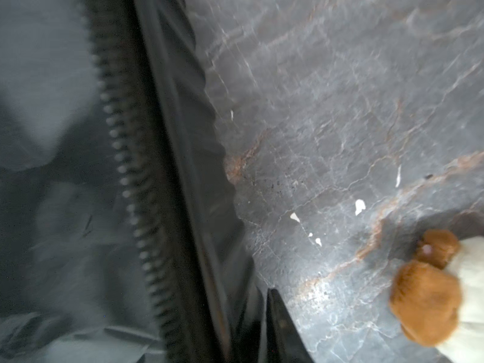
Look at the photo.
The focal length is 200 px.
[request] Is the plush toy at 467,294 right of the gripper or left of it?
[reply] Right
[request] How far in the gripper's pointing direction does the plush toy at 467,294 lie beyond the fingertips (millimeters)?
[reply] 14 millimetres
